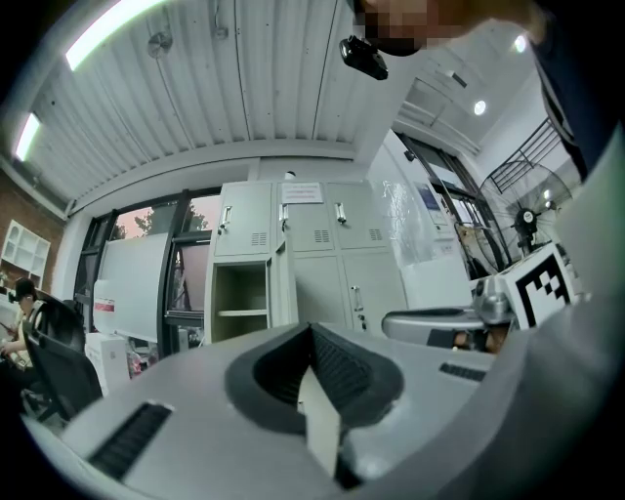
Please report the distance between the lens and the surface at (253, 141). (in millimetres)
Somewhere near 1401 millimetres.
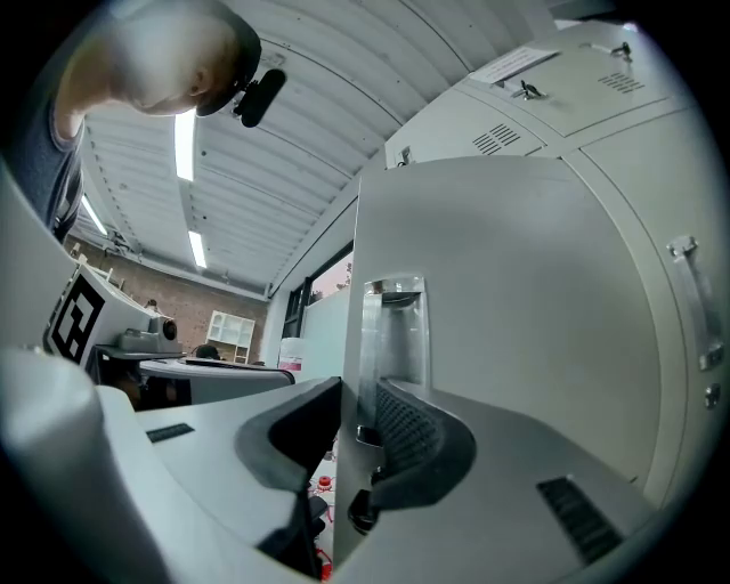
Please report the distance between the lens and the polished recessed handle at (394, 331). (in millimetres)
Somewhere near 111 millimetres.
